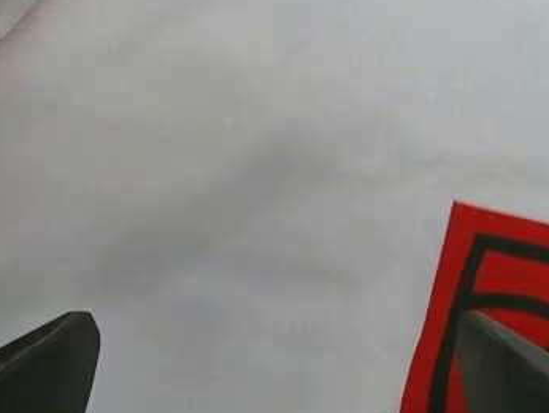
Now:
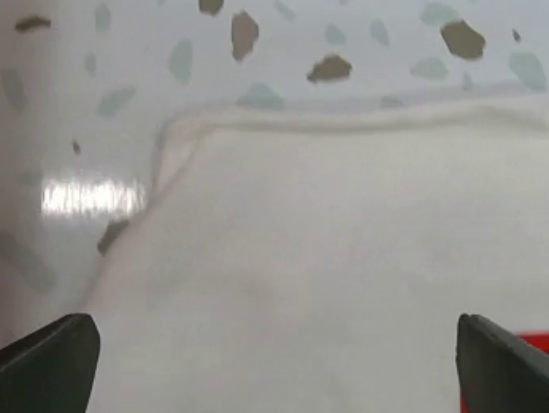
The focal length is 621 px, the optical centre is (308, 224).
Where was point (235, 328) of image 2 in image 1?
[282, 14]
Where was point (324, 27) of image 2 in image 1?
out of view
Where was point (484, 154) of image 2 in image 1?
out of view
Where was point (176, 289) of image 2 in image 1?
out of view
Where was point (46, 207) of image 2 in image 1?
out of view
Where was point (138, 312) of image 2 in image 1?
out of view
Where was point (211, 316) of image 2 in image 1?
out of view
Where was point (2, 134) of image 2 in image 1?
out of view
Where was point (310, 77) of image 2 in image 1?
out of view
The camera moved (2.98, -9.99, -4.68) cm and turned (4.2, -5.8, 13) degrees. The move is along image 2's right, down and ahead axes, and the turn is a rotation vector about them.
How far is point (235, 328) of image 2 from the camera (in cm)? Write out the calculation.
In image 1: (282, 14)
Lens distortion: small
Corrected for the turn = (282, 14) rotated by (-4.2, 5.8, -13) degrees = (304, 68)
Parallax in y = 68 - 328 = -260 px
Pixels from centre = 68 - 224 = -156 px
Depth = (focal length · move down - pixels from centre · move ahead) / parallax = (621 · (-9.99) - (-156) · (-4.68)) / (-260) = (-6203.79 - 730.08) / (-260) = -6933.87 / (-260) = 26.7 cm
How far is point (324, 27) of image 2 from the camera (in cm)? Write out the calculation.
In image 1: out of view, so can't triangulate
Estimated depth ≈ 26.9 cm
